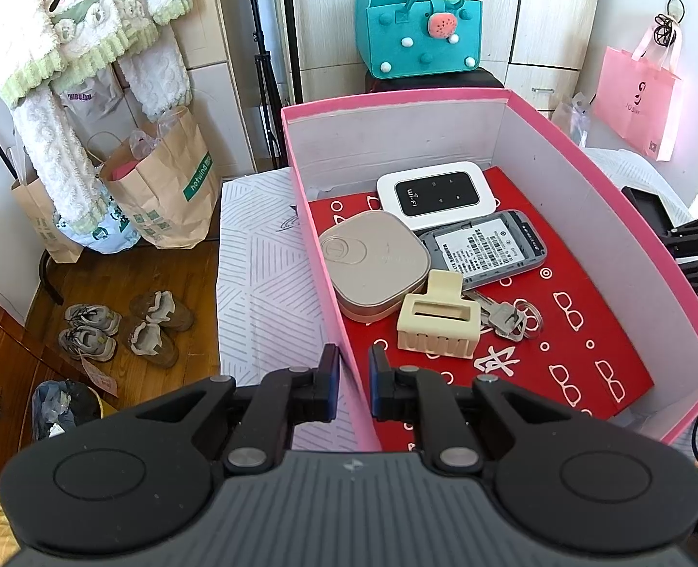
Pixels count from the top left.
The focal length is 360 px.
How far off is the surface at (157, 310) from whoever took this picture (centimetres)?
97.1 centimetres
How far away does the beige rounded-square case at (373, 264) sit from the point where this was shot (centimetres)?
25.3 centimetres
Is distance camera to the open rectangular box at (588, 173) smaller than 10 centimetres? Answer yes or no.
No
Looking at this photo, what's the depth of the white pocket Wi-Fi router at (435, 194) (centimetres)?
29.7 centimetres
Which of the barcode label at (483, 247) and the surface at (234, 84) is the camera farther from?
The surface at (234, 84)
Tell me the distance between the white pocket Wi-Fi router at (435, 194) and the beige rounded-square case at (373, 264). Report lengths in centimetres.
9.6 centimetres
